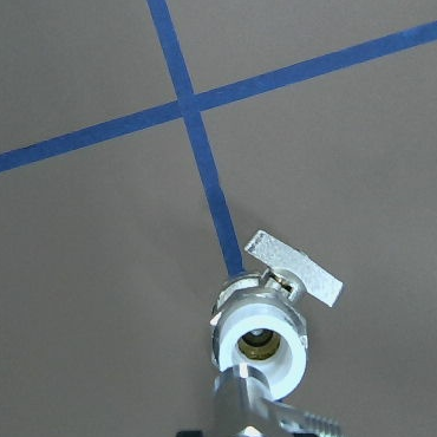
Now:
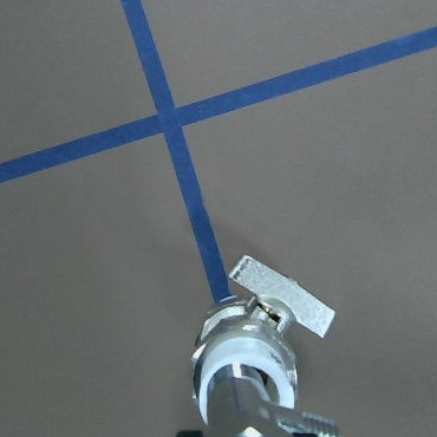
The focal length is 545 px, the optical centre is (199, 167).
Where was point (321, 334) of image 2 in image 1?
[330, 304]
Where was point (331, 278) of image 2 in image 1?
[339, 255]
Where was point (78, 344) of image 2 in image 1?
[101, 314]
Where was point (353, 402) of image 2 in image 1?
[359, 372]
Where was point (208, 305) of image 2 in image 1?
[223, 278]
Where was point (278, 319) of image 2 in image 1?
[290, 289]
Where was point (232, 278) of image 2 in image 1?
[247, 251]
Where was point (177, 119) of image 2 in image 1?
[196, 105]
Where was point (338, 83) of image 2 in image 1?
[348, 72]
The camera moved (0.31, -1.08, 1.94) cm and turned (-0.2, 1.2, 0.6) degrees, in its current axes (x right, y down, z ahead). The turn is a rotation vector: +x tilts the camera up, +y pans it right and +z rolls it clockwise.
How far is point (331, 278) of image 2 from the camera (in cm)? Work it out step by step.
In image 1: (339, 255)
Lens distortion: small
With the camera's turn undone = (339, 255) rotated by (0.2, -1.2, -0.6) degrees = (328, 251)
Shift in y = 251 - 278 = -27 px
Pixels from centre = 251 - 167 = 84 px
Depth = (focal length * move down - pixels from centre * move ahead) / shift = (545 * (-1.08) - 84 * 1.94) / (-27) = (-588.6 - 162.96) / (-27) = -751.56 / (-27) = 27.8 cm
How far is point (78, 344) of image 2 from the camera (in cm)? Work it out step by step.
In image 1: (101, 314)
Lens distortion: small
With the camera's turn undone = (101, 314) rotated by (0.2, -1.2, -0.6) degrees = (91, 314)
Shift in y = 314 - 344 = -30 px
Pixels from centre = 314 - 167 = 147 px
Depth = (focal length * move down - pixels from centre * move ahead) / shift = (545 * (-1.08) - 147 * 1.94) / (-30) = (-588.6 - 285.18) / (-30) = -873.78 / (-30) = 29.1 cm
